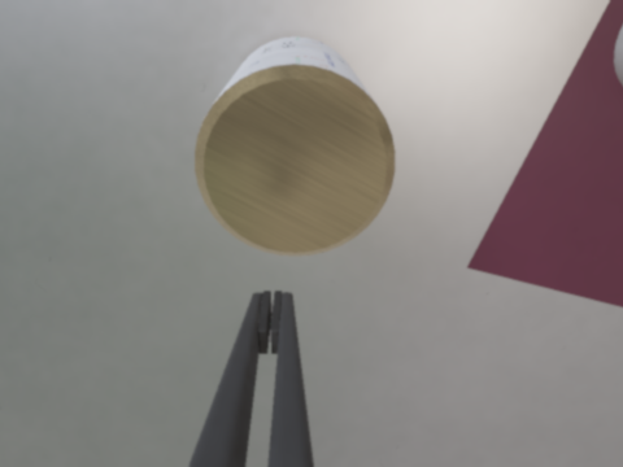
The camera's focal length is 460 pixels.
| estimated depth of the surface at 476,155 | 281 mm. |
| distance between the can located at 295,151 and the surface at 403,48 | 126 mm. |
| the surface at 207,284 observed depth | 319 mm. |
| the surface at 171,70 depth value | 253 mm. |
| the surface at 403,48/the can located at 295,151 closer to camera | The can located at 295,151. |
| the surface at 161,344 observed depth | 342 mm. |
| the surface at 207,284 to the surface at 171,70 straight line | 142 mm. |
